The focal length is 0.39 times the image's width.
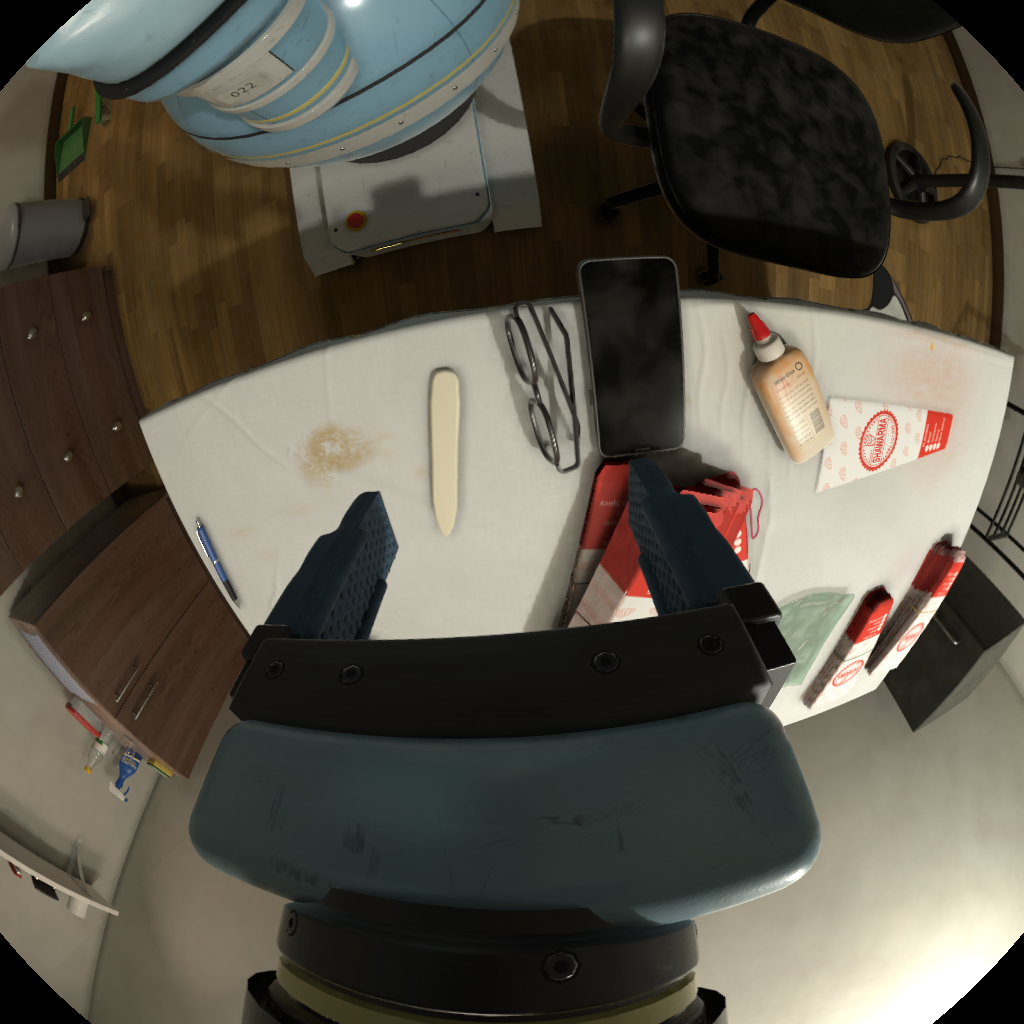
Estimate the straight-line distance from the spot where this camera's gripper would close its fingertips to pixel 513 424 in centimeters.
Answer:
18.3

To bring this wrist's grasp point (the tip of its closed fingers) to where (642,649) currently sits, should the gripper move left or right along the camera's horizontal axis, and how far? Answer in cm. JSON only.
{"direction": "right", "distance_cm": 2.3}

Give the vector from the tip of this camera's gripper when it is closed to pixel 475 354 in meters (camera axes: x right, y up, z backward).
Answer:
(-0.026, 0.120, -0.139)

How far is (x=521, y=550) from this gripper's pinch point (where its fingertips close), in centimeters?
23.8

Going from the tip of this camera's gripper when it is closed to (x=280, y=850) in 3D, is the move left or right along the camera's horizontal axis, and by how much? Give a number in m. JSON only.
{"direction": "left", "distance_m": 0.029}

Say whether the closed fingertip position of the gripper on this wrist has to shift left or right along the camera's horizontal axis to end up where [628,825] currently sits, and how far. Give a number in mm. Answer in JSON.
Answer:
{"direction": "right", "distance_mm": 16}

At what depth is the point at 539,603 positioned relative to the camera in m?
0.43

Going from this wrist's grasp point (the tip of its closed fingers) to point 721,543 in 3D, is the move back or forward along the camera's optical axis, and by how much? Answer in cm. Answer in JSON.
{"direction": "back", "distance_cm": 6.1}

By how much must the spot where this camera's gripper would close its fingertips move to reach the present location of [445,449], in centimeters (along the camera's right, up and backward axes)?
(-5.3, 5.0, -17.3)

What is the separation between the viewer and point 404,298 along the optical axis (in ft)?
2.90

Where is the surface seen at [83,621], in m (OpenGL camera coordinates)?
(-1.282, -0.328, -0.662)

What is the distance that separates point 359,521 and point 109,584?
1416 millimetres

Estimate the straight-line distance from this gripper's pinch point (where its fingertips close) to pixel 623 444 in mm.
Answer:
199

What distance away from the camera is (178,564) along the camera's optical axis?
113.1cm

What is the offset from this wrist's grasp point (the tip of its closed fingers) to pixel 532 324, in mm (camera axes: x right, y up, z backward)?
(18, 140, -127)

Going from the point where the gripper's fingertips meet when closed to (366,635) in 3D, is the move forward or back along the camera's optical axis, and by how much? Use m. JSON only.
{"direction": "back", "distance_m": 0.037}

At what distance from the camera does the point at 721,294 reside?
0.29m

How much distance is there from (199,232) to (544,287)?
1.06m

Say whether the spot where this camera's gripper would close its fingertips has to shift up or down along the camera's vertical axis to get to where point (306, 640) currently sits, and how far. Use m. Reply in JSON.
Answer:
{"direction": "down", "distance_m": 0.028}

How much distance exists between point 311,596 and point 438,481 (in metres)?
0.25
